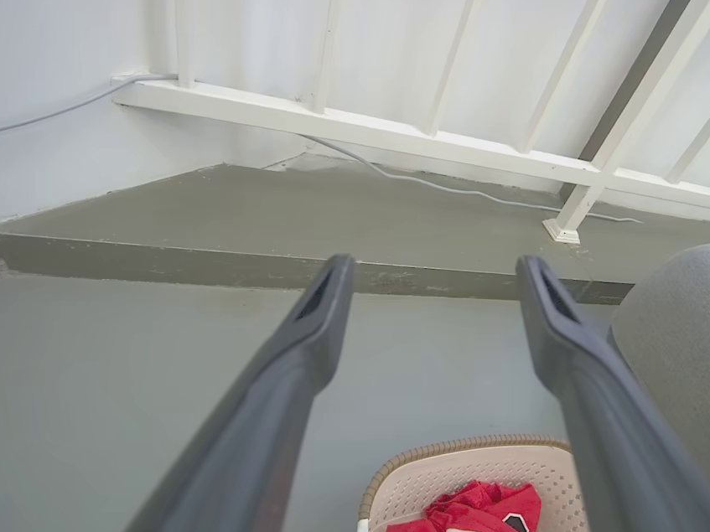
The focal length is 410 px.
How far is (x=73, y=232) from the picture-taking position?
60.3cm

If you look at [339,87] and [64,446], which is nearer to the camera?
[64,446]

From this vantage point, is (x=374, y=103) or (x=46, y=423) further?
(x=374, y=103)

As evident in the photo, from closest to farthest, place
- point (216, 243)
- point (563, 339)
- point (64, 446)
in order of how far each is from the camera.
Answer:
point (563, 339), point (64, 446), point (216, 243)

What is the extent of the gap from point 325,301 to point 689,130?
3.619ft

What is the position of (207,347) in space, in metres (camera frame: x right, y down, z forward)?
(-0.199, 0.111, 0.596)

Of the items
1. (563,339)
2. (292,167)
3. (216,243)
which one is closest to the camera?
(563,339)

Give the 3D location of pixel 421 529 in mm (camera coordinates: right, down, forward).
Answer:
(70, 281, 434)

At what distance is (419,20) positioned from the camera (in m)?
0.75

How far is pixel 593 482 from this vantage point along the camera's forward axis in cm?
6.1

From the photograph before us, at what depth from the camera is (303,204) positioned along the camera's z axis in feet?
2.48

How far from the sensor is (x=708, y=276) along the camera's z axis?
474mm

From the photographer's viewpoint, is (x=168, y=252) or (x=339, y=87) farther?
(x=339, y=87)

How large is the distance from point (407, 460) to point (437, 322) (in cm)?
32.9

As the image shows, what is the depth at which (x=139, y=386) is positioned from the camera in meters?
0.54

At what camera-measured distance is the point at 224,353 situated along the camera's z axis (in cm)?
59.3

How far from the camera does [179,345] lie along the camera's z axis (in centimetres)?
59.2

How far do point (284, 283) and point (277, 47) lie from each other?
41.7cm

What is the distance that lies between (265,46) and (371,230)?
36.5cm

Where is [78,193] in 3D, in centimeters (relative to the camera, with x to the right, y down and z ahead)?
(-40.0, -10.7, 63.9)

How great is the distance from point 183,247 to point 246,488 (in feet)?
1.99

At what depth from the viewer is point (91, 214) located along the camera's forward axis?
25.03 inches

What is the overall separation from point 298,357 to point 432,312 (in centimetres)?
65.4
